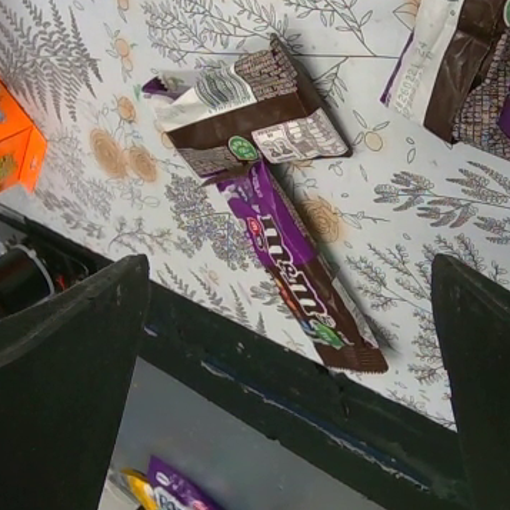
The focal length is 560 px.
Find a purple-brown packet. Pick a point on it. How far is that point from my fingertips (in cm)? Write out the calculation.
Where the fingertips would meet: pixel (288, 265), depth: about 14.9 cm
Purple-brown packet: pixel (329, 316), depth: about 30.0 cm
Ahead = object depth - fingertip depth = 30.0 - 14.9 = 15.1 cm
Right of the fingertips: about 2.1 cm
Down from the fingertips: about 4.7 cm
Total distance = sqrt(ahead^2 + right^2 + down^2) = sqrt(15.1^2 + 2.1^2 + 4.7^2) = 16.0 cm
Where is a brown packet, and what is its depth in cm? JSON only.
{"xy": [243, 112], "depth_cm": 26.5}
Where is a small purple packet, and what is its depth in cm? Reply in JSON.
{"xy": [176, 495], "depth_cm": 66.8}
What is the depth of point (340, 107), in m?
0.252
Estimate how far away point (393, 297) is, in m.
0.289
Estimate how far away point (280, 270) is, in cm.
30.9
